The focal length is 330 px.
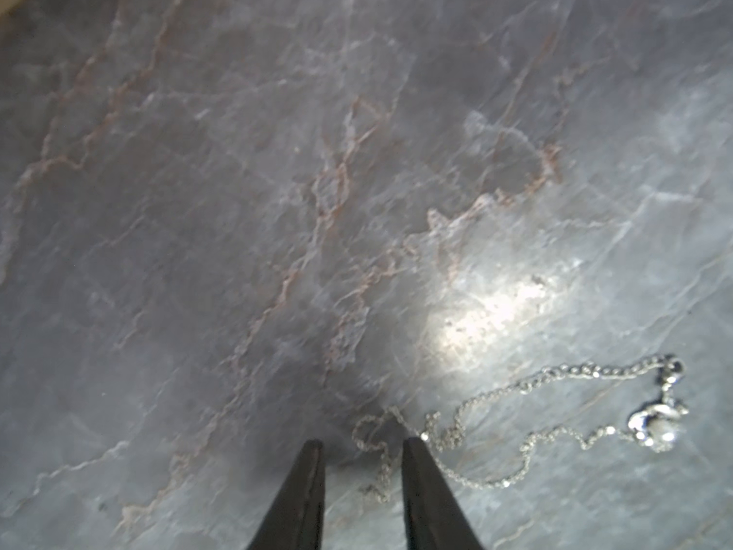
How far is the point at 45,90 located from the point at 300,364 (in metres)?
0.093

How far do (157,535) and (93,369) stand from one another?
2.15 inches

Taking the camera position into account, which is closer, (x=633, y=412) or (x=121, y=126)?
(x=121, y=126)

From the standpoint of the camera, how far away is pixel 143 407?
95 millimetres

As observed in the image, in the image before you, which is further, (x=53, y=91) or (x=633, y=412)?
(x=633, y=412)

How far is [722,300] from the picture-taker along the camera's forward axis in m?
0.098

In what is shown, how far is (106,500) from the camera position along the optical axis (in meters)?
0.100

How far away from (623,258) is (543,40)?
0.059 m

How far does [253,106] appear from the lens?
0.272 feet

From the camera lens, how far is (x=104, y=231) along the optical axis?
86 mm

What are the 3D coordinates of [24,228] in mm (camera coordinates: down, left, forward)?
(-12, 92, 85)

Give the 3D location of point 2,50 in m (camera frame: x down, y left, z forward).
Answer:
(-0.052, 0.090, 0.078)

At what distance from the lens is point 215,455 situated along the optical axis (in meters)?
0.099

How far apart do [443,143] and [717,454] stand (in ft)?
0.416

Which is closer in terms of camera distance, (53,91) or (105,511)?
(53,91)

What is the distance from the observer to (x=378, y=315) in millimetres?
94

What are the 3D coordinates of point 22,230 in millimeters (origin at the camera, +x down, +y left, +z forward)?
(-11, 92, 85)

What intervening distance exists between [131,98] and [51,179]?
0.097 feet

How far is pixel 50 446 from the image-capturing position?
0.316 feet

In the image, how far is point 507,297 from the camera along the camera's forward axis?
0.311 feet

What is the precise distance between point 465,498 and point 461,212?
0.276 feet
